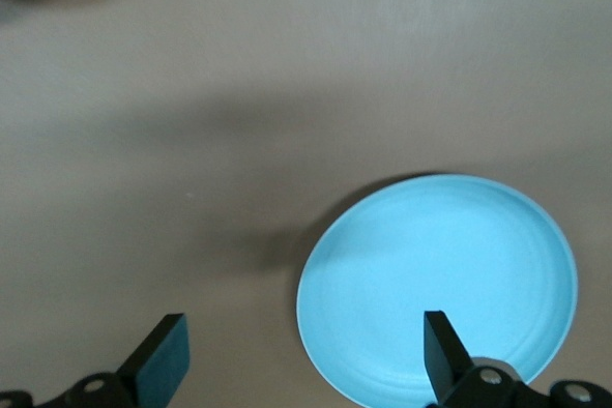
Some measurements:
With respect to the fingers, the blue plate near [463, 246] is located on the right.
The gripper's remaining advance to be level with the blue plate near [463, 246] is 0.13 m.
